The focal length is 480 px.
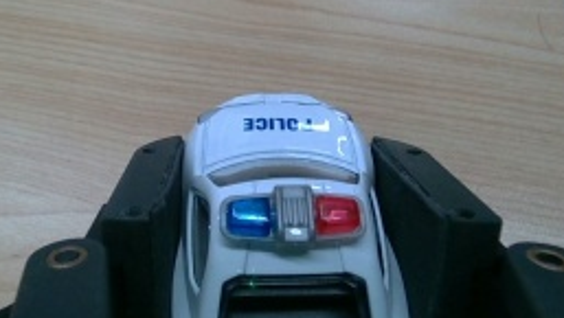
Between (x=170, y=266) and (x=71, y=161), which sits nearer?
(x=170, y=266)

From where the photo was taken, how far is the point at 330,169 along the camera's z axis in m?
0.080

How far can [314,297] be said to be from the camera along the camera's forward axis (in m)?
0.067

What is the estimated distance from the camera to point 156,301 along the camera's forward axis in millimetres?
72

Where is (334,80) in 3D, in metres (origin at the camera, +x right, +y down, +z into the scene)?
(0.017, -0.027, 0.162)

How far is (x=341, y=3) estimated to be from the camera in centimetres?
17.8

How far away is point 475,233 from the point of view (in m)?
0.072

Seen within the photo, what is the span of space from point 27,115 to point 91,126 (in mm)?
25

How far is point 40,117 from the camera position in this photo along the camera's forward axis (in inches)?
6.18

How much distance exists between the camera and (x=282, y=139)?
0.264ft

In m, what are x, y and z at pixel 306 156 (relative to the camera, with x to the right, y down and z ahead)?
(0.004, 0.000, 0.079)

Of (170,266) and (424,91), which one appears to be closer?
(170,266)

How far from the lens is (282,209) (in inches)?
2.82

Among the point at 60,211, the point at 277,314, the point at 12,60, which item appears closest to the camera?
the point at 277,314

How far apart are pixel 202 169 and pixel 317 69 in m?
0.095

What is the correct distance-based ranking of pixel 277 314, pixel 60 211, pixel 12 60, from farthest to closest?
pixel 12 60 → pixel 60 211 → pixel 277 314

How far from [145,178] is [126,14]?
0.120 meters

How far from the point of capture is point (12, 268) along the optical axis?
0.437ft

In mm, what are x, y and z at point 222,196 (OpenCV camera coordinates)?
(-9, 6, 74)

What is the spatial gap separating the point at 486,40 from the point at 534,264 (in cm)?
11.9

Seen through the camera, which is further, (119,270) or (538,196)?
(538,196)

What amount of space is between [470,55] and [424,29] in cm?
1.8

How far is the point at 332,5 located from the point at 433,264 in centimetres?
12.6
